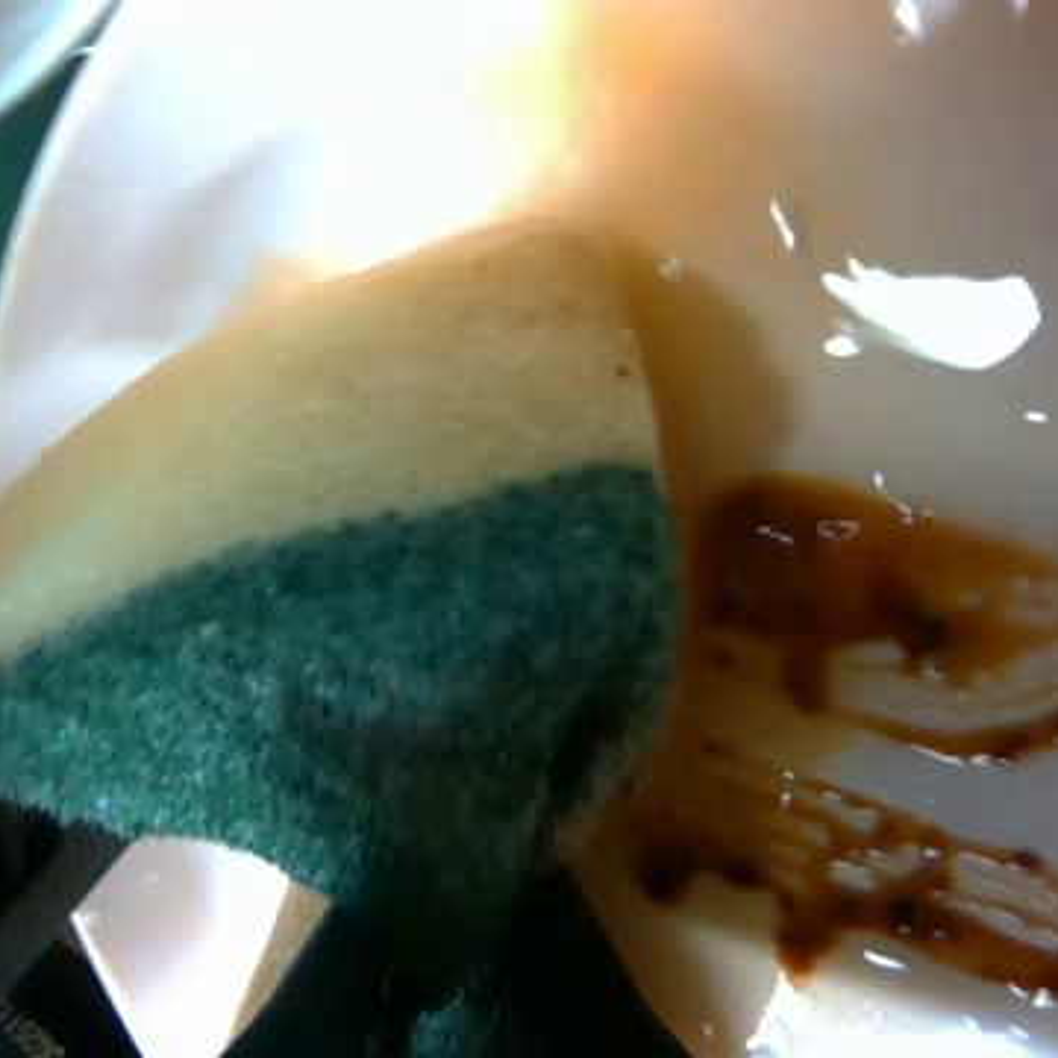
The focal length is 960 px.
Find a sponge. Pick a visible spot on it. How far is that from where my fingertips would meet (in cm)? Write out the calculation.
Where the fingertips would meet: at (454, 875), depth: about 9.5 cm
Sponge: at (377, 589), depth: about 6.9 cm
Ahead = object depth - fingertip depth = 6.9 - 9.5 = -2.6 cm
Right of the fingertips: about -0.5 cm
Down from the fingertips: about -3.0 cm
Distance = sqrt(ahead^2 + right^2 + down^2) = sqrt((-2.6)^2 + (-0.5)^2 + (-3.0)^2) = 4.0 cm
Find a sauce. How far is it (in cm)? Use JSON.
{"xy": [865, 586], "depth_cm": 7.6}
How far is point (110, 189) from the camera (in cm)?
7.7
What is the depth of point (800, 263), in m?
0.068
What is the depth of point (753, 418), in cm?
7.4
